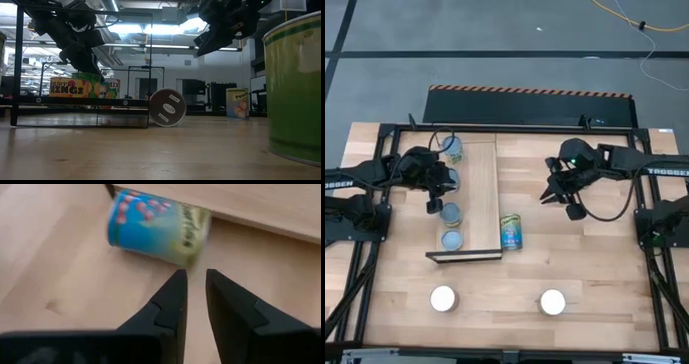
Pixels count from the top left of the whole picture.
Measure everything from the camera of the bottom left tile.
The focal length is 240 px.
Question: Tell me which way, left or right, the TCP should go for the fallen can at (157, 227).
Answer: left

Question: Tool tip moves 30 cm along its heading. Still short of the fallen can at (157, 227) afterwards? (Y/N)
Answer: N

